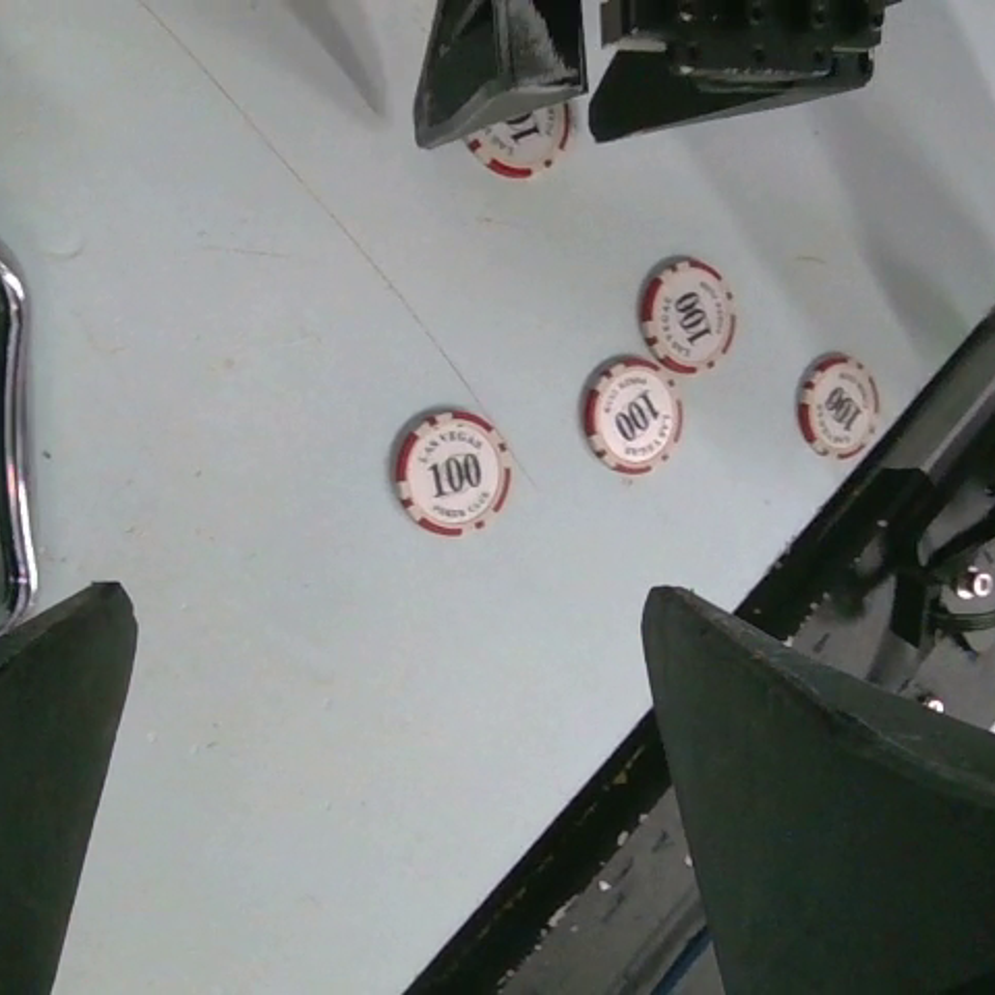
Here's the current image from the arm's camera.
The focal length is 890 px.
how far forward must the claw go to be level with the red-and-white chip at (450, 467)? Looks like 11.0 cm.
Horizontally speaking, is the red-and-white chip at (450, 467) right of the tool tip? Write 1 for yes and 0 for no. 1
